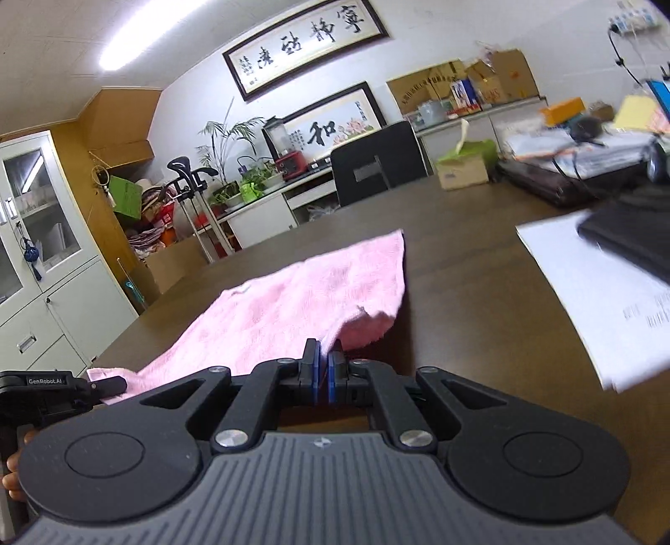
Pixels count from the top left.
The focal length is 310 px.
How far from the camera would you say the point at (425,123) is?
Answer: It's roughly 1543 millimetres from the lens.
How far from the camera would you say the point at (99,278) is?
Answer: It's roughly 1195 millimetres from the lens.
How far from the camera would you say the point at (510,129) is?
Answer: It's roughly 478 millimetres from the lens.
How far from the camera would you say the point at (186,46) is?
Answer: It's roughly 1579 millimetres from the lens.
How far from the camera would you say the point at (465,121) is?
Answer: It's roughly 512 millimetres from the lens.
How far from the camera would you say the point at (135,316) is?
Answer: It's roughly 1346 millimetres from the lens.
